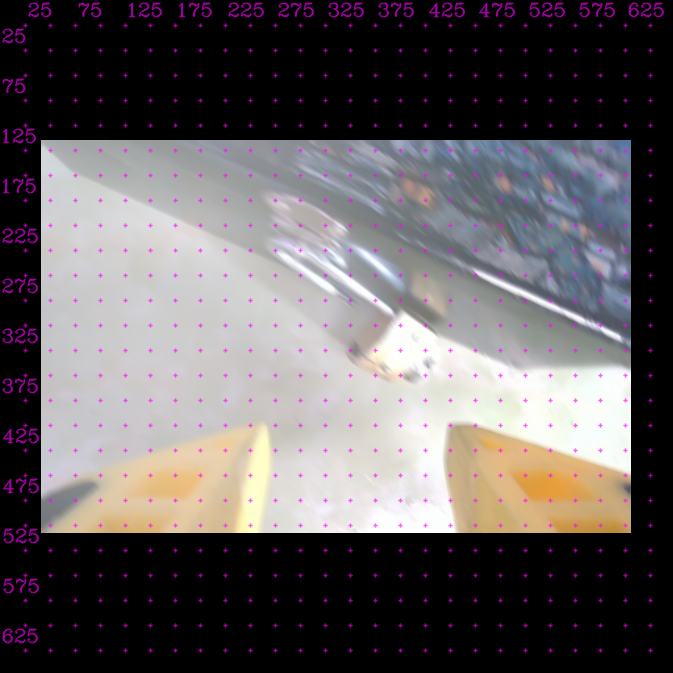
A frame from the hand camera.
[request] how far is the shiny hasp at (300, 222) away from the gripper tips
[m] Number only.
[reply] 0.054
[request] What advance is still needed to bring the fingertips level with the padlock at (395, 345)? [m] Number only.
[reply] 0.061
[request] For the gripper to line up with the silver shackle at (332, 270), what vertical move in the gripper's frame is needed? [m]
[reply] up 0.016
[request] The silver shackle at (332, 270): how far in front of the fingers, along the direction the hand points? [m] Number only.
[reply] 0.048
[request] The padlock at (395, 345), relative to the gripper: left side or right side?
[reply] right
